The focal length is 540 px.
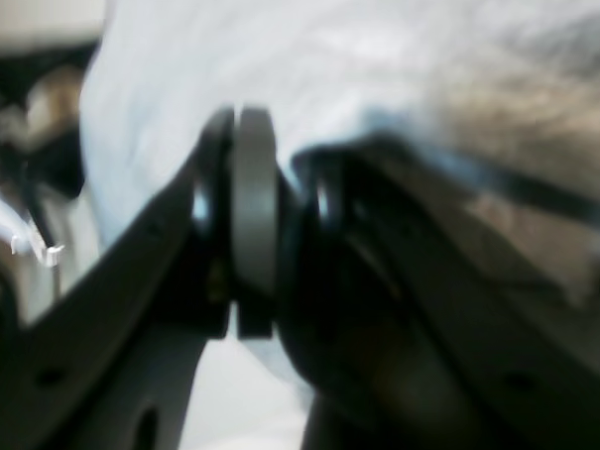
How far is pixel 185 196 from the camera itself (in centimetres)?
9.2

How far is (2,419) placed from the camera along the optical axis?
0.052 metres

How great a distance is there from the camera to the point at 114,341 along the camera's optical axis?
0.063 m

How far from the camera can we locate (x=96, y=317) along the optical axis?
0.221 feet

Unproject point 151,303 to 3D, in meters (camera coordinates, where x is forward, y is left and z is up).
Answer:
(0.071, 0.019, -0.010)

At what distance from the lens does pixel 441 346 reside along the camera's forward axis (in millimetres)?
64

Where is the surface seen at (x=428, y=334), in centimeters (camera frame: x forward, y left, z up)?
(6.7, -1.5, -1.3)

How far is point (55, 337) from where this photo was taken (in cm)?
6.4

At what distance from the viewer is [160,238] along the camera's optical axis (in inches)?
3.29

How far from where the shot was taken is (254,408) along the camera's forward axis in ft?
0.868

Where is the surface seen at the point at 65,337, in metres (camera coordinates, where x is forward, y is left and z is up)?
(0.064, 0.027, -0.013)

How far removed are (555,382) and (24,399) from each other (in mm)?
54

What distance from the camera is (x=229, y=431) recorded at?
0.912 ft

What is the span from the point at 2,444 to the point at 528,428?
48 millimetres
